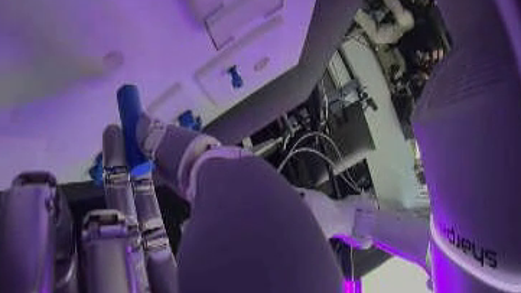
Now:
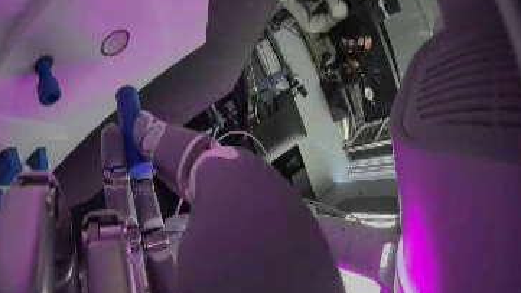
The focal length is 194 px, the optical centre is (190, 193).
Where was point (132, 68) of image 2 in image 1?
[257, 76]
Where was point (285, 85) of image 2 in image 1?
[354, 98]
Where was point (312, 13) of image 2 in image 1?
[379, 24]
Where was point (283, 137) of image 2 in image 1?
[352, 150]
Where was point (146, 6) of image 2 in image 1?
[275, 45]
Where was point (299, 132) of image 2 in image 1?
[368, 146]
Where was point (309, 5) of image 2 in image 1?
[376, 15]
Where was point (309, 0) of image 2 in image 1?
[376, 10]
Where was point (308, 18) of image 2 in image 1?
[375, 28]
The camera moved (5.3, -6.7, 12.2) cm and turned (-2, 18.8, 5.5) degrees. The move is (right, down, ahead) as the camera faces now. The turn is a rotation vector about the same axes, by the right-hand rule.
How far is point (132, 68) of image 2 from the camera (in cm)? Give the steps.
In image 1: (257, 76)
Lens distortion: too large to triangulate
Depth ≈ 16.4 cm
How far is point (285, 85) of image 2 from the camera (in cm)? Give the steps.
In image 1: (354, 98)
Lens distortion: too large to triangulate
Depth ≈ 137.6 cm
